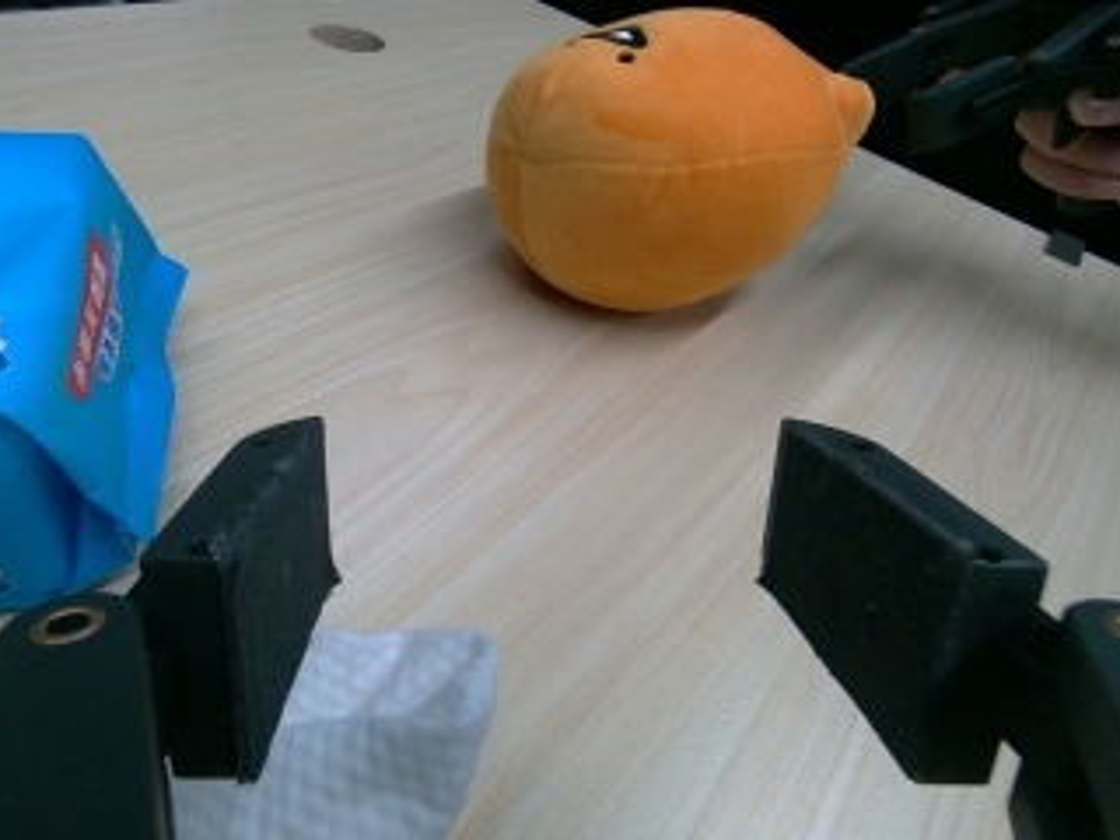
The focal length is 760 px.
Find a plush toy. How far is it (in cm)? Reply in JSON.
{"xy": [677, 131], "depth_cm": 25.1}
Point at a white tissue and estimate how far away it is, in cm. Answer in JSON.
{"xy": [372, 764], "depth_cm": 10.9}
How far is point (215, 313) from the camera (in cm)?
26.4
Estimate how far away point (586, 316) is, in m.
0.311
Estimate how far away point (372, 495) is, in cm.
22.0
